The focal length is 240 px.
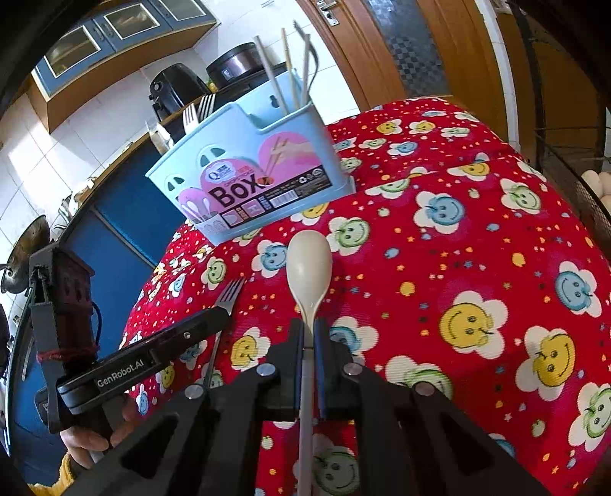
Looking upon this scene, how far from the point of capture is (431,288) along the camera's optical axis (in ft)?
0.395

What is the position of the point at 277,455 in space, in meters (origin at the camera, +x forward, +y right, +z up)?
(0.102, -0.017, -0.110)

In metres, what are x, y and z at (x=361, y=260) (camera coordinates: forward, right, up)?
(0.161, 0.038, 0.003)

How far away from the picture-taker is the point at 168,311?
256 millimetres

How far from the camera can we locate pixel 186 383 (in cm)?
16.7

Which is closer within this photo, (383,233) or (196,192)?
(383,233)

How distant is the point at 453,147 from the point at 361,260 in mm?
178

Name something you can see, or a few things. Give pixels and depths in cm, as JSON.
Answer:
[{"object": "blue utensil box", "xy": [248, 179], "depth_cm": 20.1}, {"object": "cream spoon", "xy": [309, 267], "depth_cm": 13.5}, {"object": "red smiley tablecloth", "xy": [477, 267], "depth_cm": 10.9}]

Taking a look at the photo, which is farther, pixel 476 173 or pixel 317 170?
pixel 317 170

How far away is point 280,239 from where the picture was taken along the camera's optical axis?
216 mm

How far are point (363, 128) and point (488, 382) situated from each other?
1.179ft

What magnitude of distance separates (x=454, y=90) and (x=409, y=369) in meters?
1.373

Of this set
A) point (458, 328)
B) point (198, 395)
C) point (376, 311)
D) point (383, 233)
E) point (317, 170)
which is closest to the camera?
point (198, 395)

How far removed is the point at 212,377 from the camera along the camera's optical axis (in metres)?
0.159

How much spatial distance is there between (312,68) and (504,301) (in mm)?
1448

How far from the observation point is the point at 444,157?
189 millimetres

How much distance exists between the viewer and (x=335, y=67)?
93.8 cm

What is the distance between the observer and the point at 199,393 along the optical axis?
0.209 feet
